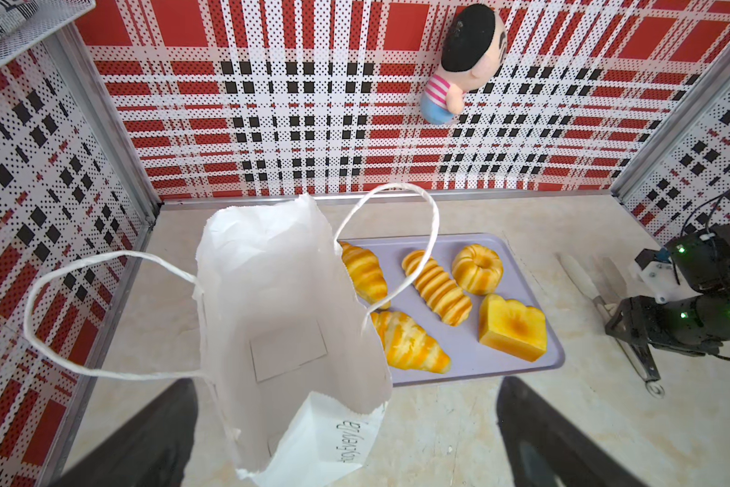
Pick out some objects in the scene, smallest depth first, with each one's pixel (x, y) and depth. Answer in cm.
1. cartoon doll toy: [474, 49]; 45.0 cm
2. striped croissant bread: [407, 345]; 46.3 cm
3. yellow square bread: [511, 327]; 48.8 cm
4. purple tray: [470, 358]; 49.8 cm
5. striped croissant bread: [440, 292]; 53.8 cm
6. striped croissant bread: [362, 265]; 55.2 cm

